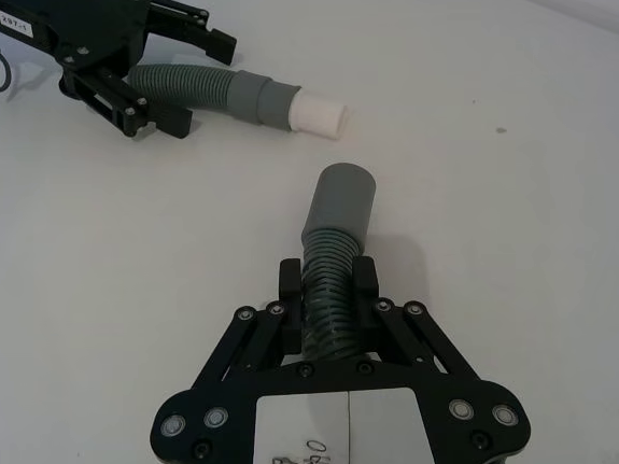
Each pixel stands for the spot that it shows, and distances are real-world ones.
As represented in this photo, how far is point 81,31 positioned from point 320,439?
231 mm

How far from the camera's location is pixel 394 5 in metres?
0.32

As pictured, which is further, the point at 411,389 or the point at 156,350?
the point at 156,350

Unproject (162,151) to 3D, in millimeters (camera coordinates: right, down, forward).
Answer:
(-89, -49, 253)

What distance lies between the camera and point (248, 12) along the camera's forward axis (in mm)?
332

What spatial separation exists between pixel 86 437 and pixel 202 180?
0.440 ft

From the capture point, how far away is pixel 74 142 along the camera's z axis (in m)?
0.26

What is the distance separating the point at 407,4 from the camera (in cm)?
32.2

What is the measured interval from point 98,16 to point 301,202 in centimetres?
15.1

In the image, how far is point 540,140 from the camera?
0.24m

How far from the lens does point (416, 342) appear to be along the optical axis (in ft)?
0.45

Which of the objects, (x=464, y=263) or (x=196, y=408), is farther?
(x=464, y=263)

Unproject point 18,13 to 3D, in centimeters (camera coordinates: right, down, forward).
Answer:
(-14.8, -11.1, 21.2)

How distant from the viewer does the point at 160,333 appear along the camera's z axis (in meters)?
0.19

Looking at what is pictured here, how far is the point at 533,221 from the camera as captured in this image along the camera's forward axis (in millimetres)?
206

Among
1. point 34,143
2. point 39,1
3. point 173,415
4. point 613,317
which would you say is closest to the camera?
point 173,415

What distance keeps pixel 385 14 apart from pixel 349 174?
0.19 meters

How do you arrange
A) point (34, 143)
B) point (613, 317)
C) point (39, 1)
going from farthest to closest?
point (34, 143) → point (39, 1) → point (613, 317)

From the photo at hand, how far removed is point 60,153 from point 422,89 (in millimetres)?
229

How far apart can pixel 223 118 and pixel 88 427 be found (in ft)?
0.59

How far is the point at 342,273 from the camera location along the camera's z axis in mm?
172

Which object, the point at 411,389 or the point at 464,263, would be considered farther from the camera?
the point at 464,263

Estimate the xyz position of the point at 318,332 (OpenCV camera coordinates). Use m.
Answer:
(0.003, 0.037, 0.159)
